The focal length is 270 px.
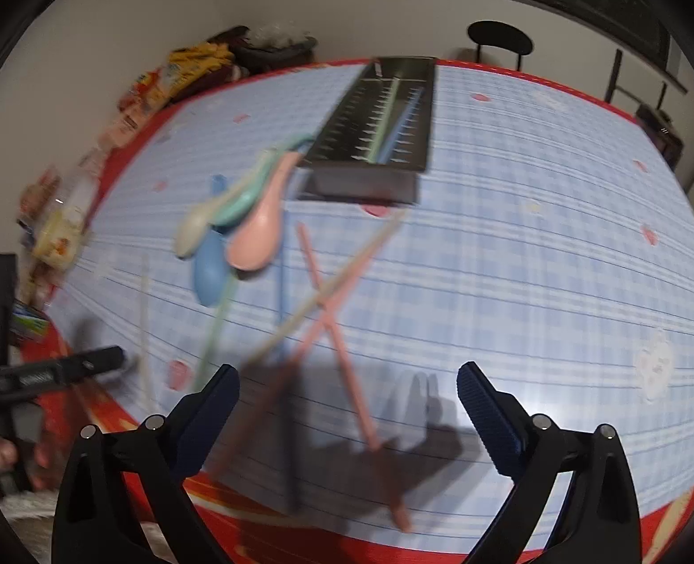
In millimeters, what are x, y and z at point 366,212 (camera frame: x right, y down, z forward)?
(16, -55, 213)

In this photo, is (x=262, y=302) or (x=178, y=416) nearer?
(x=178, y=416)

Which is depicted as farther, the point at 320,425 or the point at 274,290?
the point at 274,290

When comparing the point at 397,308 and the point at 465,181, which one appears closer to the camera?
the point at 397,308

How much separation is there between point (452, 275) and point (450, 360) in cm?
5.7

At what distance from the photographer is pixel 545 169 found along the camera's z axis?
203mm

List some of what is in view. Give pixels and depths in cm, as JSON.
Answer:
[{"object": "metal tray", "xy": [383, 125], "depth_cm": 26.4}]

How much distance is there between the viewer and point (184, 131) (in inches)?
15.99

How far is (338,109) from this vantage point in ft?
0.763

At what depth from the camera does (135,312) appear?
218 mm

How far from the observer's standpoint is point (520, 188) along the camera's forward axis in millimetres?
197

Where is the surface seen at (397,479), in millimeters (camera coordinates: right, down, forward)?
(28, 110, 123)

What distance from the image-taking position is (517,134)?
232 mm

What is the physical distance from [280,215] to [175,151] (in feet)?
1.100

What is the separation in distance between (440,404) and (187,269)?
0.772 feet

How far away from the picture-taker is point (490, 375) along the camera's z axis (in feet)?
0.457

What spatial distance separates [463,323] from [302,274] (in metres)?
0.115

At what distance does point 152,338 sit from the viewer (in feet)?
0.652
